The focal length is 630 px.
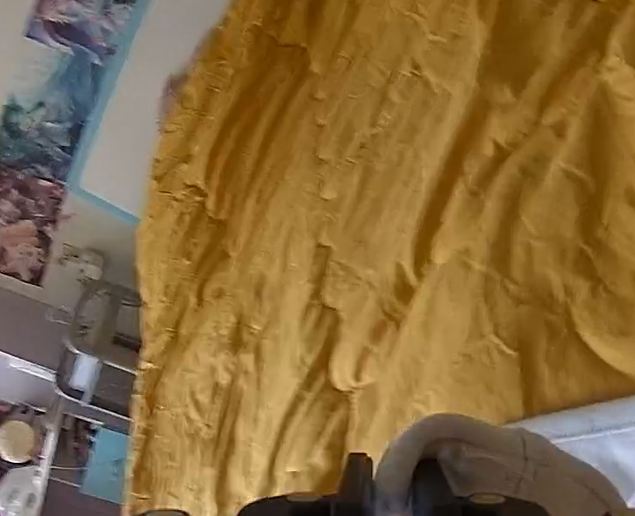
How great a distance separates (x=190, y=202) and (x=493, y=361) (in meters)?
1.124

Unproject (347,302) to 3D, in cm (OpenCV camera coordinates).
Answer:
(2.6, 3.9, 55.5)

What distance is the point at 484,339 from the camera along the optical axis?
0.310 meters

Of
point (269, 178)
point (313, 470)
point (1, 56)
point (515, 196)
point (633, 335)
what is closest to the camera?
point (633, 335)

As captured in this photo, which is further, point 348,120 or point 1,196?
point 1,196

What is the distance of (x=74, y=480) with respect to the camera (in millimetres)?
2047

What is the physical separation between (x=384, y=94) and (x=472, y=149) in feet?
1.230

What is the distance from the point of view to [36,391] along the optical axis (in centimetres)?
211.6

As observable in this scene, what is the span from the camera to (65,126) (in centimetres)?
176.4

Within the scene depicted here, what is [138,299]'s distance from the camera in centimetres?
189.0

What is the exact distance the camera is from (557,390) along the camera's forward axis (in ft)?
0.845

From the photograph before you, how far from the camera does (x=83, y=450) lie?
2025mm

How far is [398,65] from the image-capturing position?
75.2 cm

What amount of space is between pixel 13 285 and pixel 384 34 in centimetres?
173.1

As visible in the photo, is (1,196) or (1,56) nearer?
(1,56)

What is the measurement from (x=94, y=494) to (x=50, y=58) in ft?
4.715

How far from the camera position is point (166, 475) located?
3.294ft

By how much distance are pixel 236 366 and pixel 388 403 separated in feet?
1.637

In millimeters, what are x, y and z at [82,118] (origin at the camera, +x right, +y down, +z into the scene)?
(-690, -414, 1752)

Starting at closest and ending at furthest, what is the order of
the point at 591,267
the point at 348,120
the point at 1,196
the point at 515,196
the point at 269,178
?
the point at 591,267
the point at 515,196
the point at 348,120
the point at 269,178
the point at 1,196

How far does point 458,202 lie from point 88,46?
153.9 centimetres

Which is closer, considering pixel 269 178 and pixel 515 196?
pixel 515 196

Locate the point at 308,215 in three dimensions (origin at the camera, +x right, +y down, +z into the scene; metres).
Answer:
(-0.012, -0.054, 0.816)
